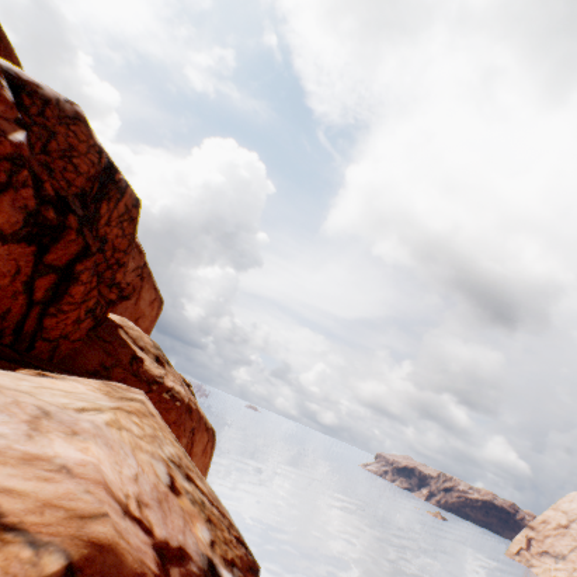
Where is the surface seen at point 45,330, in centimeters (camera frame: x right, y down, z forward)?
(-773, 145, 1484)

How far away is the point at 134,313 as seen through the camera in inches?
1472

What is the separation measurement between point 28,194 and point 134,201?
663 centimetres

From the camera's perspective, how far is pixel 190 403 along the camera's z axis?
23.3 m

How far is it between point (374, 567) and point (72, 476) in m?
70.8

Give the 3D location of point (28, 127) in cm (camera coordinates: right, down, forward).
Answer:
(-734, -450, 1372)

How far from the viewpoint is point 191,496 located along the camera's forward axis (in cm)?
770

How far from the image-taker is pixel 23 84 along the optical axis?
14.4 m

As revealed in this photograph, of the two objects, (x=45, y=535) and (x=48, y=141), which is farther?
(x=48, y=141)

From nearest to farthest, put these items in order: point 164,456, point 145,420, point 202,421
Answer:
1. point 164,456
2. point 145,420
3. point 202,421

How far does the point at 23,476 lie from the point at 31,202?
31.5 feet

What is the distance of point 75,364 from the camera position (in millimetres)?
16725

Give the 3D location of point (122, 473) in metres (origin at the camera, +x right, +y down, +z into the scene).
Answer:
(-2.33, 2.65, 6.31)

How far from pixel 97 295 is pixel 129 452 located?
35.2 ft

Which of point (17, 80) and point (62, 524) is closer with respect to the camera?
point (62, 524)

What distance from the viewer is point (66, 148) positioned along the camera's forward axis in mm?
14801

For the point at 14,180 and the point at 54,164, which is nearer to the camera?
the point at 14,180

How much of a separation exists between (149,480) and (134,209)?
14.4 meters

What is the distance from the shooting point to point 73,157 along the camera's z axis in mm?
14952

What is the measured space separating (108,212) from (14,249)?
18.3ft

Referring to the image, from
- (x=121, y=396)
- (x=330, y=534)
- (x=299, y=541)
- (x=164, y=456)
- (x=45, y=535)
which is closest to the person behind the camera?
(x=45, y=535)

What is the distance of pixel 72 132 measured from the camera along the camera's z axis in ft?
50.2

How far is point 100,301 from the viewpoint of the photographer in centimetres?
1751
